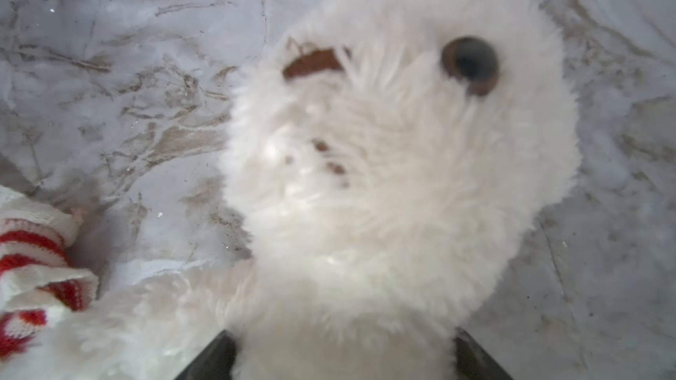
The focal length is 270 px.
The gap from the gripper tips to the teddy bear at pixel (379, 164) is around 6 cm.
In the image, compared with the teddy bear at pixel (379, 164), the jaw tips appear lower.
